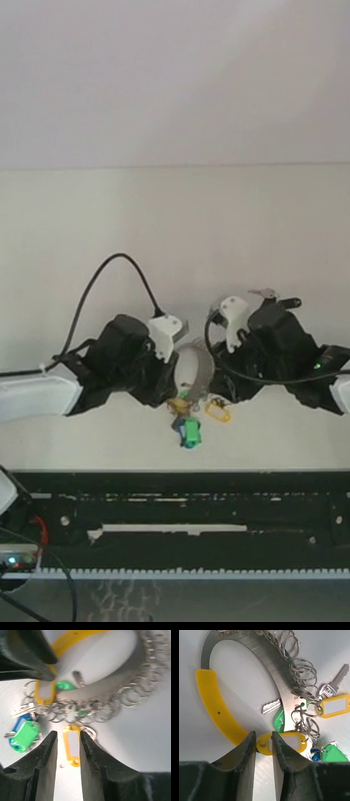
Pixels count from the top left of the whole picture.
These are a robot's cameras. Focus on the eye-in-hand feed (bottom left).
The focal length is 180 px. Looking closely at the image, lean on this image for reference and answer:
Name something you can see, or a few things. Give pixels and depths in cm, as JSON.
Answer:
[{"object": "yellow tag", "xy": [72, 745], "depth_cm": 21.2}]

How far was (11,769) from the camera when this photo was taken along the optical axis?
0.238ft

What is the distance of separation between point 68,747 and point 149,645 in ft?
0.456

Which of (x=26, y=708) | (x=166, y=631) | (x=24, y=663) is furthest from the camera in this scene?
(x=26, y=708)

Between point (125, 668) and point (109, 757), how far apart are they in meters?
0.127

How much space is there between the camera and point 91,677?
20.4 centimetres

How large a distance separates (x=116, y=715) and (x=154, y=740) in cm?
4.5

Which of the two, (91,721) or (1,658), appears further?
(91,721)

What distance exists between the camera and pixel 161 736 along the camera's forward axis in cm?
19.0

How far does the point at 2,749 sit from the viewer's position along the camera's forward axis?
0.235 meters

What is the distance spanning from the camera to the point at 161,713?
0.190 metres

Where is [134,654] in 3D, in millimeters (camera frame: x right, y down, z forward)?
(50, -63, 193)

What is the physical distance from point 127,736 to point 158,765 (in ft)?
0.138

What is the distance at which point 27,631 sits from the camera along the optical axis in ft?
0.493

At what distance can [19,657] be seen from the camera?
0.435 ft

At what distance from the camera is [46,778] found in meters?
0.075

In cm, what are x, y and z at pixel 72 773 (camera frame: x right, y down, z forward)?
(-1.6, 6.7, 21.4)

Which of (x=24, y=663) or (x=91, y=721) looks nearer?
(x=24, y=663)
